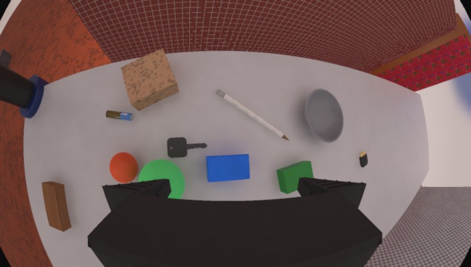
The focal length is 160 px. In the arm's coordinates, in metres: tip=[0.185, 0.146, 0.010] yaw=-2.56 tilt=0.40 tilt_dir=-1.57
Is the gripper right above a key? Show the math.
Key: at (181, 147)
Spot straight below the gripper: (221, 176)
Offset right in the image ~ -0.051 m
Offset up in the image ~ 0.036 m
Image right, in the arm's axes = (cos(yaw), sin(yaw)) = (cos(-2.56), sin(-2.56)) = (-0.836, -0.549)
Image up, in the arm's axes = (-sin(yaw), cos(yaw)) = (0.549, -0.836)
Move = offset right * image right + offset up * image up = -0.051 * (-0.836, -0.549) + 0.036 * (0.549, -0.836) = (0.062, -0.002) m
New position = tip + move = (0.185, 0.146) + (0.062, -0.002) = (0.247, 0.144) m
Length of the move = sqrt(0.062**2 + (-0.002)**2) = 0.062 m
Lined up (within 0.02 m)? 0.062 >= 0.02, so no
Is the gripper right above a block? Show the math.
Block: at (228, 167)
Spot straight below the gripper: (221, 176)
Offset right in the image ~ 0.008 m
Offset up in the image ~ 0.010 m
Image right, in the arm's axes = (cos(yaw), sin(yaw)) = (cos(-2.56), sin(-2.56)) = (-0.836, -0.549)
Image up, in the arm's axes = (-sin(yaw), cos(yaw)) = (0.549, -0.836)
Move = offset right * image right + offset up * image up = 0.008 * (-0.836, -0.549) + 0.010 * (0.549, -0.836) = (-0.001, -0.013) m
New position = tip + move = (0.185, 0.146) + (-0.001, -0.013) = (0.184, 0.133) m
Length of the move = sqrt((-0.001)**2 + (-0.013)**2) = 0.013 m
Lined up (within 0.02 m)? 0.013 < 0.02, so yes
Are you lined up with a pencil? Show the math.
Pencil: at (251, 113)
Spot straight below the gripper: (221, 176)
Offset right in the image ~ 0.046 m
Offset up in the image ~ 0.085 m
Image right, in the arm's axes = (cos(yaw), sin(yaw)) = (cos(-2.56), sin(-2.56)) = (-0.836, -0.549)
Image up, in the arm's axes = (-sin(yaw), cos(yaw)) = (0.549, -0.836)
Move = offset right * image right + offset up * image up = 0.046 * (-0.836, -0.549) + 0.085 * (0.549, -0.836) = (0.008, -0.096) m
New position = tip + move = (0.185, 0.146) + (0.008, -0.096) = (0.193, 0.050) m
Length of the move = sqrt(0.008**2 + (-0.096)**2) = 0.096 m
Lined up (within 0.02 m)? 0.096 >= 0.02, so no
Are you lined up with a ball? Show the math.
Ball: at (165, 172)
Spot straight below the gripper: (221, 176)
Offset right in the image ~ -0.063 m
Offset up in the image ~ 0.008 m
Image right, in the arm's axes = (cos(yaw), sin(yaw)) = (cos(-2.56), sin(-2.56)) = (-0.836, -0.549)
Image up, in the arm's axes = (-sin(yaw), cos(yaw)) = (0.549, -0.836)
Move = offset right * image right + offset up * image up = -0.063 * (-0.836, -0.549) + 0.008 * (0.549, -0.836) = (0.057, 0.028) m
New position = tip + move = (0.185, 0.146) + (0.057, 0.028) = (0.242, 0.174) m
Length of the move = sqrt(0.057**2 + 0.028**2) = 0.064 m
Lined up (within 0.02 m)? 0.064 >= 0.02, so no
